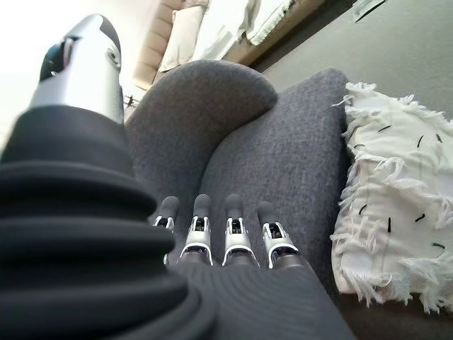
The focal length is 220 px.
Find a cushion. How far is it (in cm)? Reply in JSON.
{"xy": [392, 237], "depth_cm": 37.5}
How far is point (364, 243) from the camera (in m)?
0.391
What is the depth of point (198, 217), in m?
0.139
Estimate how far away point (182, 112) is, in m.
0.891
